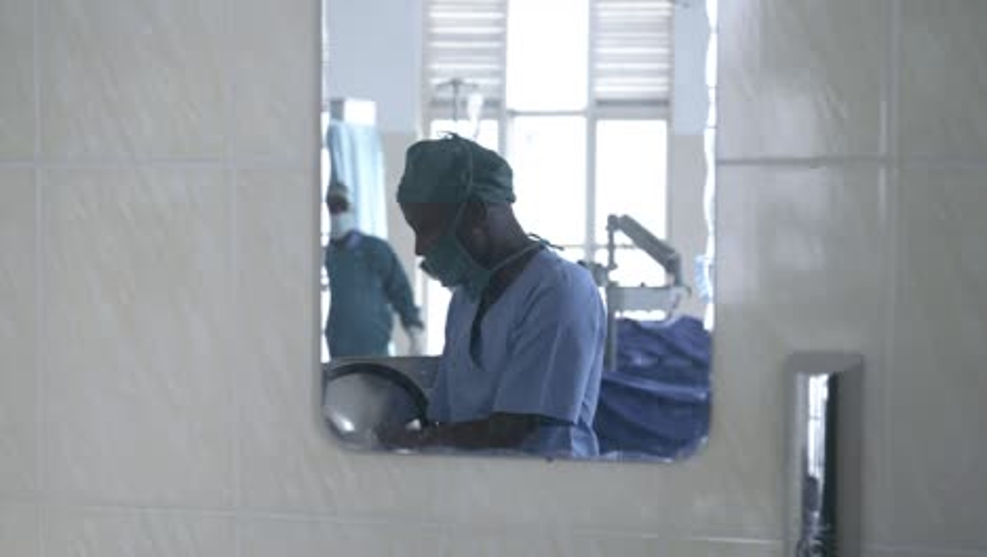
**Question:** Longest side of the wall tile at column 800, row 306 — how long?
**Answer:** 0.32 metres

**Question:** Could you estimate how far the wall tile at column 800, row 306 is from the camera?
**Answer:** 1.81 metres

